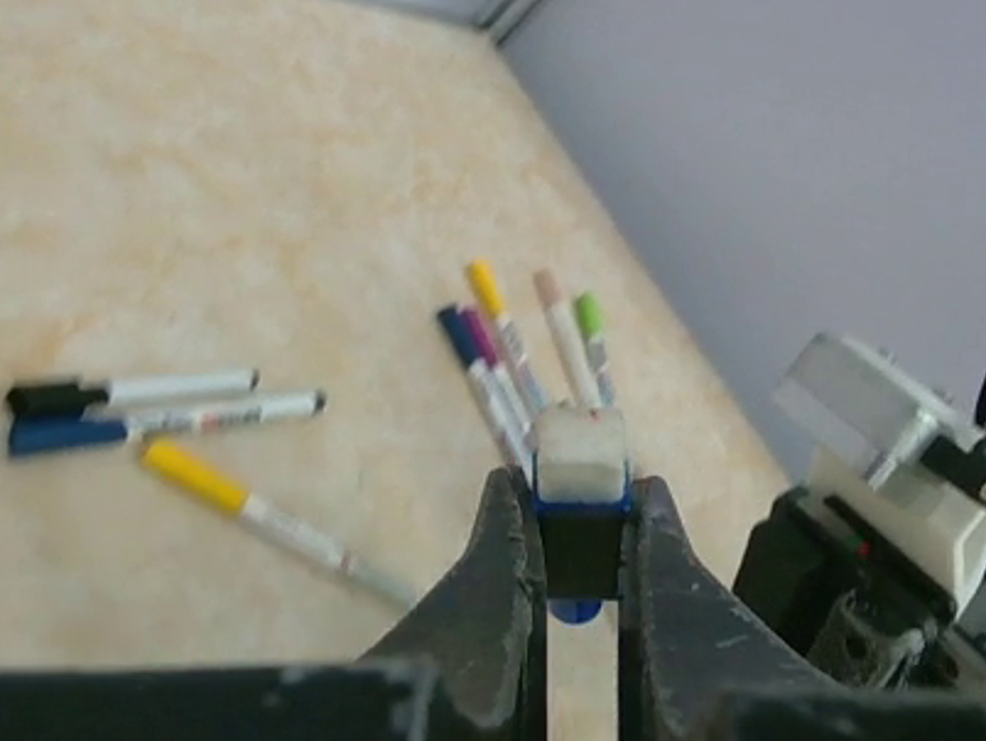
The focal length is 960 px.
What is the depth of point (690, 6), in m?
0.818
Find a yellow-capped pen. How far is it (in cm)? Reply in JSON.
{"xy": [168, 460], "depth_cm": 36.4}
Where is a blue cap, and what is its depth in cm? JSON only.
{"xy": [47, 435], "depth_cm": 33.4}
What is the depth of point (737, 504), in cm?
70.2
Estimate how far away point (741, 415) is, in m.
0.790
